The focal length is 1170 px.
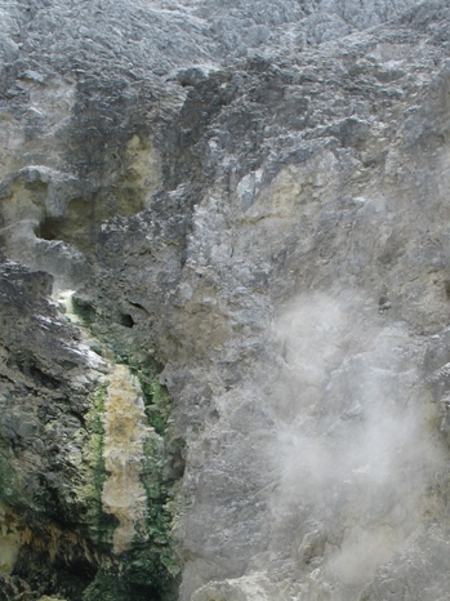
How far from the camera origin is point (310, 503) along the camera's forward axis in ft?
48.3

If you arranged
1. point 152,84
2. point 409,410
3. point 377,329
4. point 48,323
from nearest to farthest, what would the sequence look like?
1. point 409,410
2. point 377,329
3. point 48,323
4. point 152,84

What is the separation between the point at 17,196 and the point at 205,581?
9.50 metres

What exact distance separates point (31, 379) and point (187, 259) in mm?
3201

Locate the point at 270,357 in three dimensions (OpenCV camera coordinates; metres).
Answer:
(0.67, 0.85, 17.31)

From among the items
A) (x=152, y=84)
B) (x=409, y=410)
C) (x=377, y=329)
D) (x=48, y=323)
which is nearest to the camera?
(x=409, y=410)

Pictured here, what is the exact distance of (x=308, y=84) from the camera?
2135 cm

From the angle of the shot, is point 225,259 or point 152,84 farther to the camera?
point 152,84

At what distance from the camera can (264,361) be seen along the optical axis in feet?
57.0

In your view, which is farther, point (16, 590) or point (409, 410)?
point (16, 590)

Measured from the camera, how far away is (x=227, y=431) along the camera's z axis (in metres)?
16.9

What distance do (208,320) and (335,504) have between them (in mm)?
6350

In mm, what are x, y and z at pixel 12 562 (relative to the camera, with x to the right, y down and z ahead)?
(-3313, 4089, 18211)

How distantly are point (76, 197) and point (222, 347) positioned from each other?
585 centimetres

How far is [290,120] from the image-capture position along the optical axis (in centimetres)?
2073

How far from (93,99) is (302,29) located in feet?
20.2

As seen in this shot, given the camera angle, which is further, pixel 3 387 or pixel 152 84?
pixel 152 84

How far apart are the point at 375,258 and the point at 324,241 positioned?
1.25 meters

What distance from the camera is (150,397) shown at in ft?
62.4

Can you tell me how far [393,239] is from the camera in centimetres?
1695

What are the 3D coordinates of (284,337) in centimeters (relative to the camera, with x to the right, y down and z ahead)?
(89, 55, 1744)

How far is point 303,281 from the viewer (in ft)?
58.4

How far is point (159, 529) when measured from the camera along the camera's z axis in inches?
694
